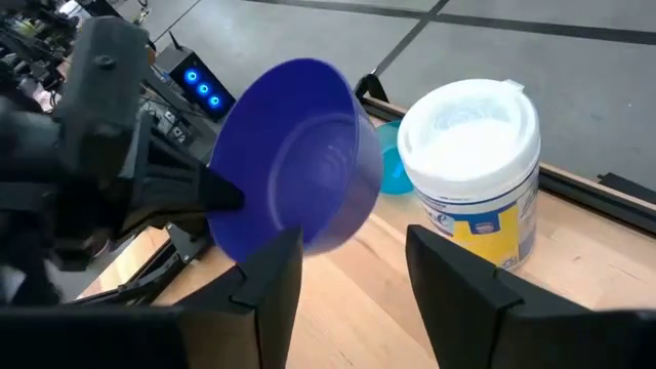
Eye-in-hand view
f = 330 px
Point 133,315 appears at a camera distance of 3 cm.
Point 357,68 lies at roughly 212 cm from the camera.
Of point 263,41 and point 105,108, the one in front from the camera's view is point 105,108.
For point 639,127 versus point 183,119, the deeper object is point 183,119.
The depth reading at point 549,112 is 138 cm.
